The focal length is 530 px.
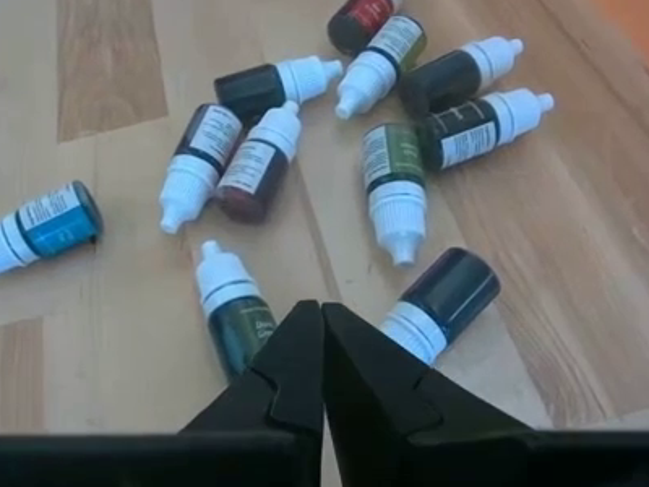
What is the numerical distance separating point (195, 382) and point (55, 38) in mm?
180

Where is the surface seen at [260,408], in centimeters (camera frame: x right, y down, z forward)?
(-0.8, 2.0, 6.3)

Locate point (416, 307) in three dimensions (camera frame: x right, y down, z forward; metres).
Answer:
(0.024, 0.017, 0.147)

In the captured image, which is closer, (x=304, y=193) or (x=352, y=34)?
(x=304, y=193)

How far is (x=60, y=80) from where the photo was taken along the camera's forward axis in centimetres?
21.7

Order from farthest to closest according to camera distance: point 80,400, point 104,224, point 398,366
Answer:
point 104,224 → point 80,400 → point 398,366

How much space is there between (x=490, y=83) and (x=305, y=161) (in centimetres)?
7.4

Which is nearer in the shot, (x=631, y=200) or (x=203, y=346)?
(x=203, y=346)

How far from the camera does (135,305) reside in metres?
0.166

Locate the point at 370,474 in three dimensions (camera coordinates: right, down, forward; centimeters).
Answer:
(0.6, 3.1, 7.3)

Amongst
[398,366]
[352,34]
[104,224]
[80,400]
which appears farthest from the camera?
[352,34]

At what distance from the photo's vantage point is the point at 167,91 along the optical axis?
212 mm

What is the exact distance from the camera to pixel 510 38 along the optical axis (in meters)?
0.221

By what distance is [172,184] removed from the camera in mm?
171

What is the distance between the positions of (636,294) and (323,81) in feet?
0.404

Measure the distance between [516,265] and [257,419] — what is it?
130mm

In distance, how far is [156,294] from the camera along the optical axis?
0.168 m

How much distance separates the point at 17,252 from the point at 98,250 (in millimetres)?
26

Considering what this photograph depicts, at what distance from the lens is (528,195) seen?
0.603 feet

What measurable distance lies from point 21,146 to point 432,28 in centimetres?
17.7

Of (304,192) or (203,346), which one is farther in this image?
(304,192)

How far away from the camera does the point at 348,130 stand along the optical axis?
7.83 inches

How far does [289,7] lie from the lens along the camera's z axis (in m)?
0.235
